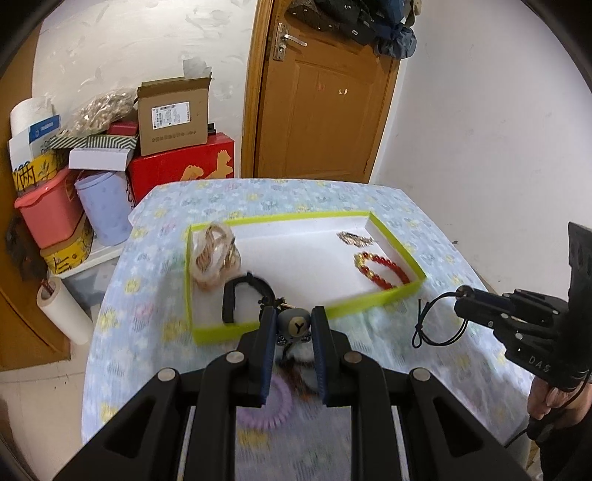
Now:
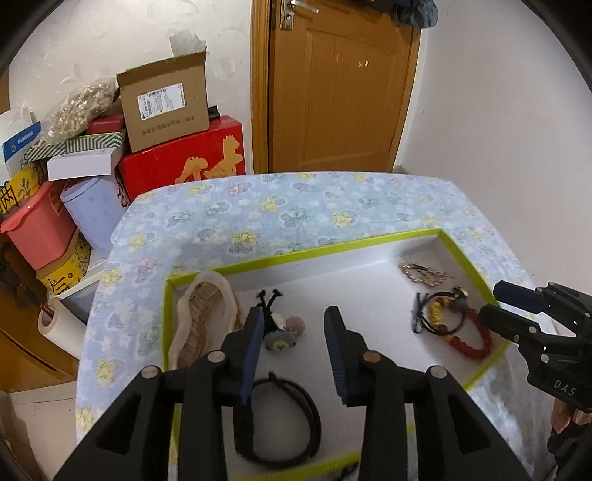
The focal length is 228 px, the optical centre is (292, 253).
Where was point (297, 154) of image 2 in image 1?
[279, 170]
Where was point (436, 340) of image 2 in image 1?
[360, 276]
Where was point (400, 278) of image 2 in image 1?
[338, 240]
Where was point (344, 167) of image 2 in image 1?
hidden
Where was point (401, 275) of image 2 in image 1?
[339, 239]
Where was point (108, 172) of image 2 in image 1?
[123, 169]
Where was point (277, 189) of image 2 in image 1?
[259, 188]
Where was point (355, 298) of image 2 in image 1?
[304, 247]
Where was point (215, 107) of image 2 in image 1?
[212, 125]
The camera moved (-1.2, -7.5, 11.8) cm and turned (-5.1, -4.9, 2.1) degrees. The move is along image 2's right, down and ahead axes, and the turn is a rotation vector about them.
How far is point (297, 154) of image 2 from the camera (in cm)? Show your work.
Same point in image 1: (279, 170)
Lens distortion: too large to triangulate
Depth by eye ≈ 92.5 cm
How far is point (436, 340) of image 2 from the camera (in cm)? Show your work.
Same point in image 1: (360, 276)
Lens distortion: too large to triangulate
Depth by eye ≈ 15.9 cm
